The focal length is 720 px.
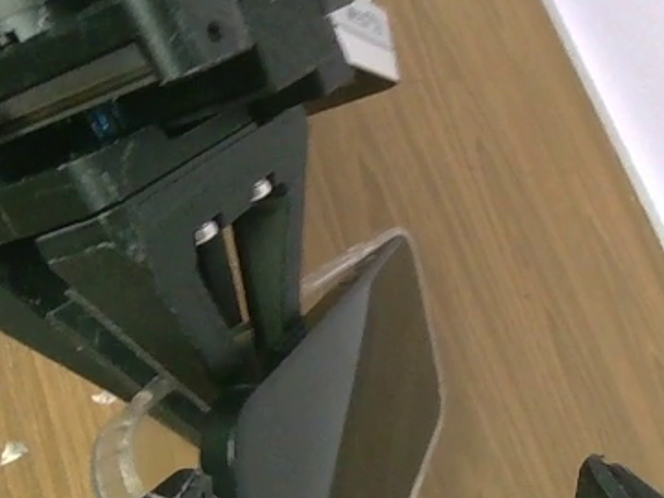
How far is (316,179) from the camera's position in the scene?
1.284 feet

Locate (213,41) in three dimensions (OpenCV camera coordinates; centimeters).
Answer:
(-1.7, -3.0, 10.8)

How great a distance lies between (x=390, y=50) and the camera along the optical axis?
208mm

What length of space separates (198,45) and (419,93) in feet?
1.191

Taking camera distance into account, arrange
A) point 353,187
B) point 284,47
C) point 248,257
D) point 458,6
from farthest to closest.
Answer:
point 458,6
point 353,187
point 248,257
point 284,47

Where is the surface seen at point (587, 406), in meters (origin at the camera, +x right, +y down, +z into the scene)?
(0.147, 0.091, 0.402)

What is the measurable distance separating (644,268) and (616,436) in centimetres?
12.7

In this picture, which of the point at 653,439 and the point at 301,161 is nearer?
the point at 301,161

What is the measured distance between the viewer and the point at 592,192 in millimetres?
482

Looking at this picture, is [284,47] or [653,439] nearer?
[284,47]

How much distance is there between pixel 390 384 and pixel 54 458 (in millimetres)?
149

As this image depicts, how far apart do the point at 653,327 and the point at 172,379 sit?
390 mm

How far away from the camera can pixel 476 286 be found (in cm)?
40.6

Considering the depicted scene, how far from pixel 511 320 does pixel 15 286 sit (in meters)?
0.314

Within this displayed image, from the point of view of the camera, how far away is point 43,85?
112mm

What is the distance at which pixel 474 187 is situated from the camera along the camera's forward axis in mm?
438

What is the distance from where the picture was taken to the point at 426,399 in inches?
9.79

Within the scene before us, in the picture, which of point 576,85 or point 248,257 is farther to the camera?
point 576,85

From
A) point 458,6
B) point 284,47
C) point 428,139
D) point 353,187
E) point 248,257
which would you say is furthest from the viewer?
point 458,6

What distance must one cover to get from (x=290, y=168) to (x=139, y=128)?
4.4cm

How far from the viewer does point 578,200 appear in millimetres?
472

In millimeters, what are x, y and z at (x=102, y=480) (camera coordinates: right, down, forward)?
(-42, 43, 137)

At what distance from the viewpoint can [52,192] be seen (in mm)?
118
